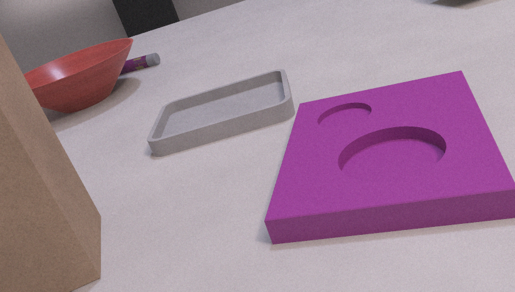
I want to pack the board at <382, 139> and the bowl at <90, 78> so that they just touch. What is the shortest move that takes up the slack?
25.3 centimeters
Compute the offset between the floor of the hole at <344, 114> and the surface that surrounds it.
0.4 centimeters
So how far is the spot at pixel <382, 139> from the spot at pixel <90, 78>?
33.8 centimeters
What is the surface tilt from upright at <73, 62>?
44 deg
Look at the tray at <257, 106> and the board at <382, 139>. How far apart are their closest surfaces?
1.5 centimeters
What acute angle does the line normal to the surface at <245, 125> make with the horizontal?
0 deg
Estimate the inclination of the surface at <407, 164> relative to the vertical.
90 deg
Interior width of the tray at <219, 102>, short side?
7.2 centimeters
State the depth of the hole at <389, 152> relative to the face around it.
0.7 centimeters
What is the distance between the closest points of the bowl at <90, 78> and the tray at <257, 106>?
11.8 centimeters
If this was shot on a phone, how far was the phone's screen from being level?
65 deg
